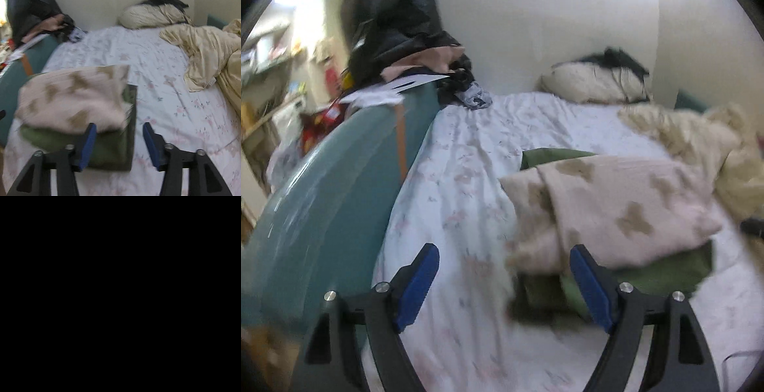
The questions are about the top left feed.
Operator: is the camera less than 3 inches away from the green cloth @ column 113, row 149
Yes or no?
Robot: no
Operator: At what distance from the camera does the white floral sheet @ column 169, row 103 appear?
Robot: Somewhere near 13.1 inches.
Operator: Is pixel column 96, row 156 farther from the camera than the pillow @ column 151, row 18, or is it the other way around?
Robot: The pillow @ column 151, row 18 is the more distant one.
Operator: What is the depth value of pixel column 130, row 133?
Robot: Somewhere near 9.9 inches.
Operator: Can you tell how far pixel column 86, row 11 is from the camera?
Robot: About 32.9 inches.
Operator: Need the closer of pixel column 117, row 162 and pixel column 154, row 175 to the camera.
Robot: Going with pixel column 117, row 162.
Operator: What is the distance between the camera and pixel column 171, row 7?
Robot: I'd estimate 27.3 inches.
